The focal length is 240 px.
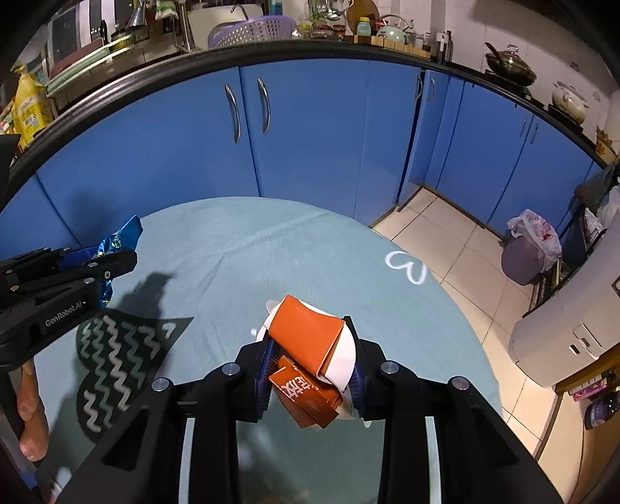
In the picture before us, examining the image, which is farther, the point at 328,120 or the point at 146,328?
the point at 328,120

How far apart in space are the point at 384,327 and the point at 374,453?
9.5 centimetres

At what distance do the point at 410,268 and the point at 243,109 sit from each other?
1.241 ft

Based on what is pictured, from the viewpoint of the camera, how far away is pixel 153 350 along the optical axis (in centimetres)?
15.8

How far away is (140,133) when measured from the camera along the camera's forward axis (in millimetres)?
251

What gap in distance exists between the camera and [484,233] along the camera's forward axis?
1.08 metres

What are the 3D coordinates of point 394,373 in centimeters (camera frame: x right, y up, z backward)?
(2.9, -3.8, -7.1)

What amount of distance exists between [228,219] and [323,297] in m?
0.14

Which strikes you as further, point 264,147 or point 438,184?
point 438,184

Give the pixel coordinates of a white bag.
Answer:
(547, 245)

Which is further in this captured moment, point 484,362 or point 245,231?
point 245,231

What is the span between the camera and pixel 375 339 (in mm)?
166

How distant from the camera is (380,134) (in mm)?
687

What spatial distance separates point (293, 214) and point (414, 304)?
0.16 meters

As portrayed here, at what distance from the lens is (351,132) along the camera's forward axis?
58.4cm

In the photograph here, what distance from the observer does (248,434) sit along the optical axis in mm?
123

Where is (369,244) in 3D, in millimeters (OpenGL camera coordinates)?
(59, 18, -228)

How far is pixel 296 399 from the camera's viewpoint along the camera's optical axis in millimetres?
78
